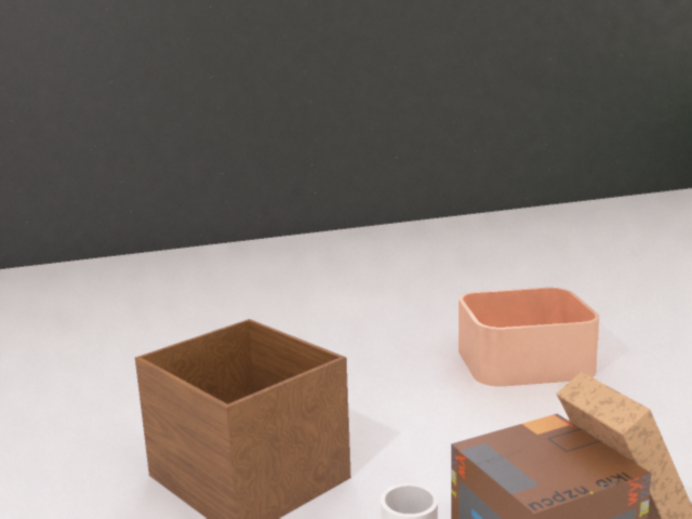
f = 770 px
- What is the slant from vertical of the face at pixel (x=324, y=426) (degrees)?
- About 0 deg
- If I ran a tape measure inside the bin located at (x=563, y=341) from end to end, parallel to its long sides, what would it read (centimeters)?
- About 10.6 cm
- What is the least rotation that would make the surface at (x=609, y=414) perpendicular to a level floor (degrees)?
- About 61 deg
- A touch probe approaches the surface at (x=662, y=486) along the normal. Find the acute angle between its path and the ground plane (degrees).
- About 0 deg
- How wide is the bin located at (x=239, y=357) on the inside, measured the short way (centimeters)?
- About 9.4 cm
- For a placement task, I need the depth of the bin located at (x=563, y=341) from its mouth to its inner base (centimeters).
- About 5.1 cm
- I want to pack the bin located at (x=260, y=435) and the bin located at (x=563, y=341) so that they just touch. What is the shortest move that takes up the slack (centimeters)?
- About 18.6 cm
